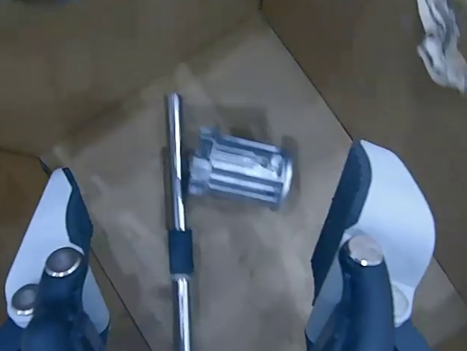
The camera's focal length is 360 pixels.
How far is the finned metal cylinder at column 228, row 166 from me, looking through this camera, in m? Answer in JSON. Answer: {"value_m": 0.245}
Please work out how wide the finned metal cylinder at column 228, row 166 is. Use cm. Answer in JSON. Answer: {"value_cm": 4.1}
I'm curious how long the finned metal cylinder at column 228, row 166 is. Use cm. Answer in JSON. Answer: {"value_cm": 7.1}
